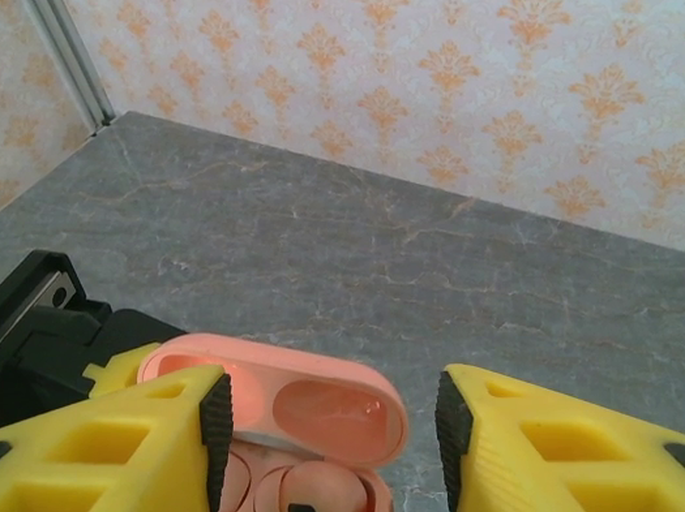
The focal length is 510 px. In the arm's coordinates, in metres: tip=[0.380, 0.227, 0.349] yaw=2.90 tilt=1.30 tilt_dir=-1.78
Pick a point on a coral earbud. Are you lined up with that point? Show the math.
Coral earbud: pixel (315, 486)
Going straight down, the gripper lands at: (348, 449)
Error right in the image ~ -0.008 m
Error up in the image ~ -0.007 m
Image right, in the arm's axes = (cos(yaw), sin(yaw)) = (cos(2.90), sin(2.90)) = (-0.971, 0.239)
Image up, in the arm's axes = (-sin(yaw), cos(yaw)) = (-0.239, -0.971)
Move = error right * image right + error up * image up = -0.008 * (-0.971, 0.239) + (-0.007) * (-0.239, -0.971) = (0.009, 0.005) m
Goal = tip + move = (0.380, 0.227) + (0.009, 0.005) = (0.389, 0.232) m
Length of the move = sqrt(0.009**2 + 0.005**2) = 0.010 m
Lined up (within 0.02 m)? 0.010 < 0.02, so yes
